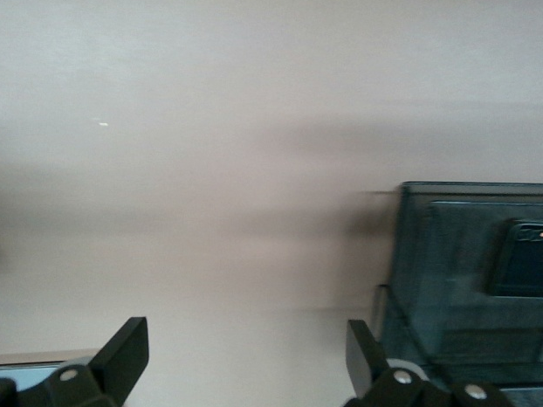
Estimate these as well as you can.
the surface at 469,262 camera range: 339 millimeters.
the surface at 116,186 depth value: 369 millimeters.
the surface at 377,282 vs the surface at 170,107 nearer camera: The surface at 170,107.
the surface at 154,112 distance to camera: 346 millimeters.
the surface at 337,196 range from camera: 386 millimeters.
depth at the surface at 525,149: 378 millimeters.
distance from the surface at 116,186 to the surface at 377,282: 331 millimeters.
